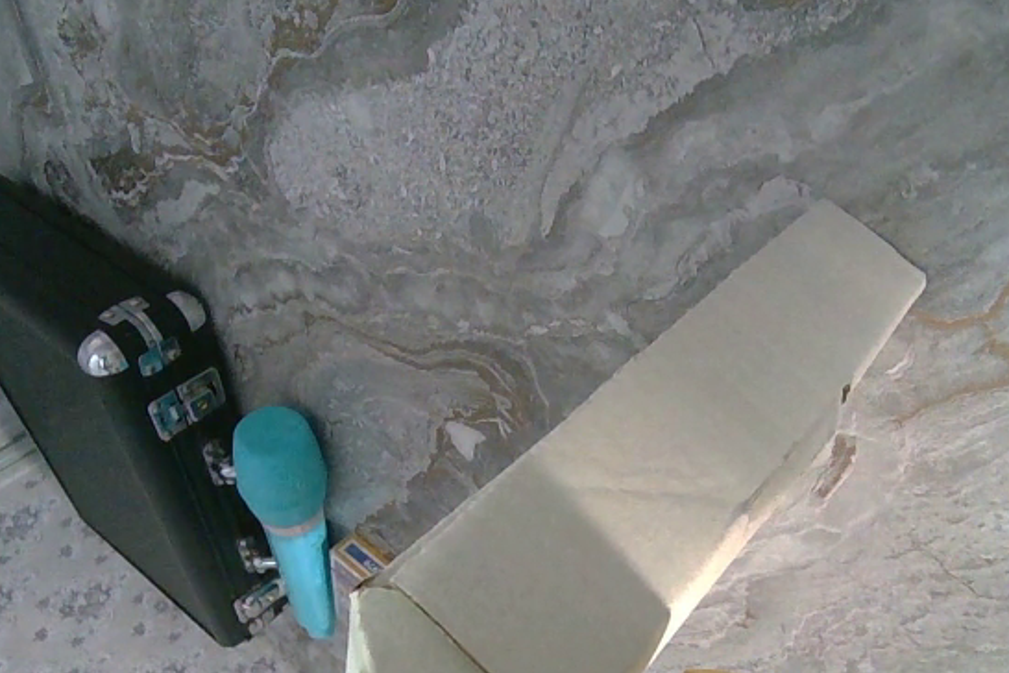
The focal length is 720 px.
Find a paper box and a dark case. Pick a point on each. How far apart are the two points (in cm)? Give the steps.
Paper box: at (509, 629), depth ≈ 8.8 cm
Dark case: at (135, 440), depth ≈ 37.2 cm
Difference across the image ≈ 19.8 cm
Depth difference = 37.2 - 8.8 = 28.4 cm
Straight-line distance = √(difference across the image² + depth difference²) = √(19.8² + 28.4²) = 34.6 cm
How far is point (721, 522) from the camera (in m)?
0.105
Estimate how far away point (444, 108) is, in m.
0.204
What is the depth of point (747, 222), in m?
0.168
